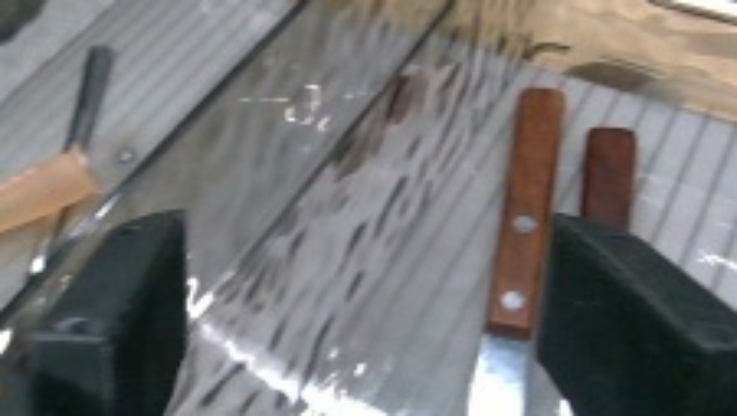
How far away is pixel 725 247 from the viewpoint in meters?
0.231

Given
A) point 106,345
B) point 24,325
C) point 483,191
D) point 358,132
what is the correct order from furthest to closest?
1. point 483,191
2. point 358,132
3. point 24,325
4. point 106,345

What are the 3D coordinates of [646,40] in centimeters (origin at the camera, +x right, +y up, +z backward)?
(9.9, 6.0, -26.7)

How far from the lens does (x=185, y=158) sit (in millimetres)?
178

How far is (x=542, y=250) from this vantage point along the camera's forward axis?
0.751 feet

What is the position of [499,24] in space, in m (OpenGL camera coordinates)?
(0.043, 0.062, -0.247)

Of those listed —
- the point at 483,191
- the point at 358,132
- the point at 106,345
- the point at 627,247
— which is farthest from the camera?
the point at 483,191

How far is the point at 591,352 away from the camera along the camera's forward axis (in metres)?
0.090

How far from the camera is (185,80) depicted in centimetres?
29.4

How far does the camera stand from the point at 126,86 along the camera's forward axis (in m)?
0.295

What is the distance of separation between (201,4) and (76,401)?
28.6 centimetres

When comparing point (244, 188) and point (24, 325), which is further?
point (244, 188)

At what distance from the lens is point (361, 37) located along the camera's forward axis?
0.243 metres

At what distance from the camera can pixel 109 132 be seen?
0.278 metres

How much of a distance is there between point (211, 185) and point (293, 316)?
0.043 meters

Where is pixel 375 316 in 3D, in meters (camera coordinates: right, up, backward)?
(0.001, -0.033, -0.222)

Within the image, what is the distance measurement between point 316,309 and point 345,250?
0.72 inches

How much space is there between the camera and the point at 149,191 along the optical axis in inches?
6.66

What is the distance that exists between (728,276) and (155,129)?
20.6 cm

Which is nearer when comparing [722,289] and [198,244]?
[198,244]

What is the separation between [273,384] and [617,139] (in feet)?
0.464

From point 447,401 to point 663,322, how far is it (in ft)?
0.443

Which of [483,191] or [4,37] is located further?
[4,37]
